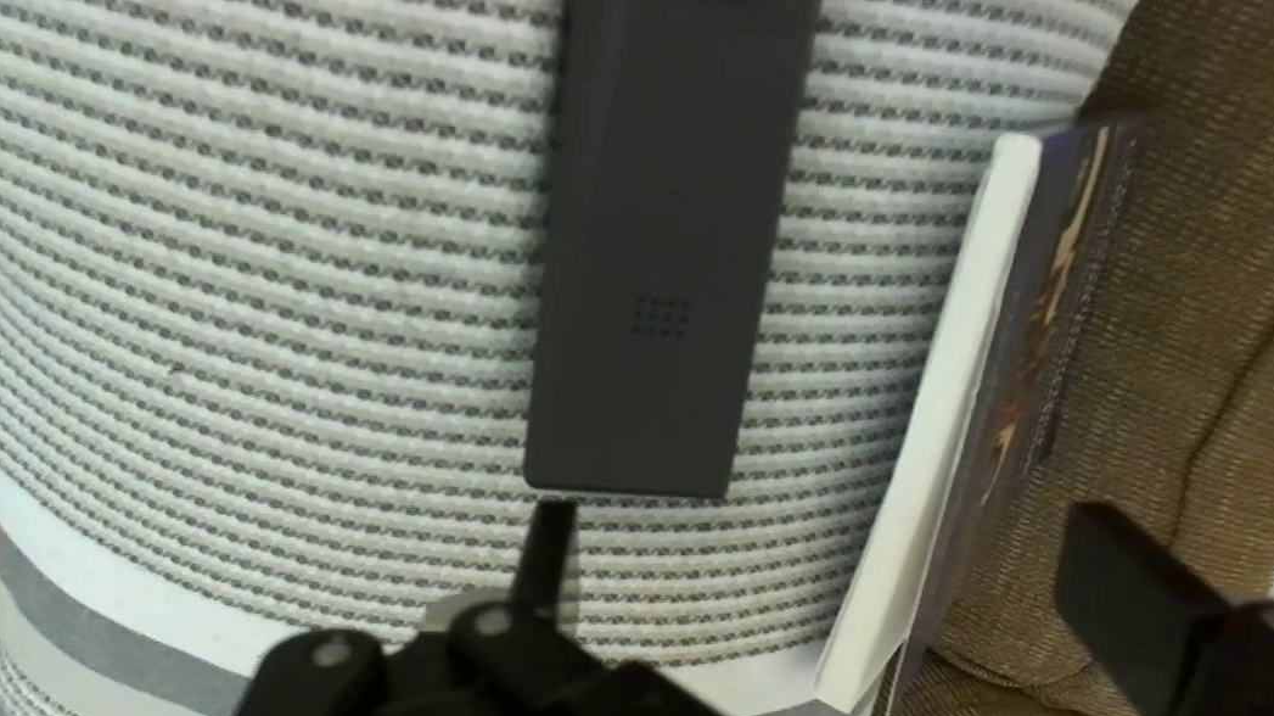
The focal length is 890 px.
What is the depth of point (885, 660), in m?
0.258
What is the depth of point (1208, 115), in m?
0.345
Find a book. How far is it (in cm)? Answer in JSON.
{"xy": [939, 482], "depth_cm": 21.7}
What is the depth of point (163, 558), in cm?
22.8
